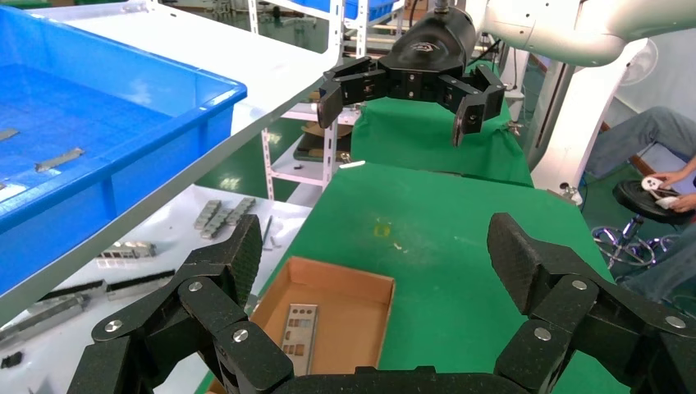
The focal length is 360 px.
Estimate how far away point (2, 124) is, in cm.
37.3
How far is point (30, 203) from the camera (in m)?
0.218
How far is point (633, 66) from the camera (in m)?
2.625
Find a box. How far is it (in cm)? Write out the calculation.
Pixel: (382, 321)
Endpoints: (312, 352), (332, 264)
Size in pixels = sqrt((332 - 312)^2 + (352 - 264)^2) = 90 px
True size ≈ 13.7 cm
Depth = focal length * true size / size in pixels = 360 * 13.7 / 90 = 54.8 cm
